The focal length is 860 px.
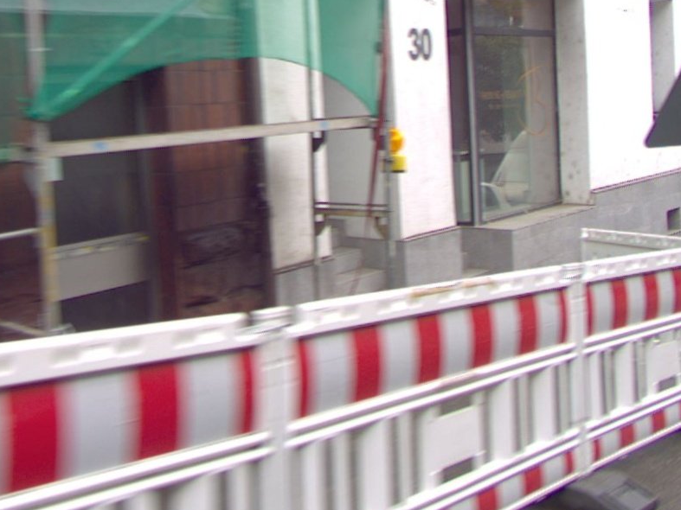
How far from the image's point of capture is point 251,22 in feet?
21.0

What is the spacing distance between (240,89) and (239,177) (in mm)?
683

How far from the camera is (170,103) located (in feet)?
20.4

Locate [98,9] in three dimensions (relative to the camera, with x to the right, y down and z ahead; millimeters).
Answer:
(-1601, -1581, 5465)

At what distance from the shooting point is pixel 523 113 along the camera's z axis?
12370 mm

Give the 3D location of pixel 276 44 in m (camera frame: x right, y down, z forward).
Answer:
(-0.51, -1.65, 6.97)

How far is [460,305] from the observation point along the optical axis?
938 centimetres

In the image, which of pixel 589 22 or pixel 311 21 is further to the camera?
pixel 589 22

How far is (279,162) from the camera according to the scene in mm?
7145

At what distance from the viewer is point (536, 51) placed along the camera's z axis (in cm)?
1206

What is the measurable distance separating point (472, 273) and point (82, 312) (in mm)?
4378

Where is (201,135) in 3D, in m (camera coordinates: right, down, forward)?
(-0.87, -0.73, 5.37)

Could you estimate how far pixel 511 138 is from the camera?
12.5 meters

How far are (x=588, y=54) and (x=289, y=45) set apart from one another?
585 cm

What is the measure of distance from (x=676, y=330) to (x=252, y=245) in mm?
4945

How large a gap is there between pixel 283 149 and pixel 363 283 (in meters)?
1.83

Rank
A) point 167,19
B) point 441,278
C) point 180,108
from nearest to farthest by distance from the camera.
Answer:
point 167,19 < point 180,108 < point 441,278

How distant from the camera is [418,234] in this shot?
8718 millimetres

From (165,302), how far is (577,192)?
23.6 ft

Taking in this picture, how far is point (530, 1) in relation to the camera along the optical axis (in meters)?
11.2

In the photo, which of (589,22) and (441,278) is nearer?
(441,278)

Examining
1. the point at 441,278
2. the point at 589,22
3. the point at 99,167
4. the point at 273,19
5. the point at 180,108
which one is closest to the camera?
the point at 180,108

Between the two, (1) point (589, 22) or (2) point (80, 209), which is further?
(1) point (589, 22)
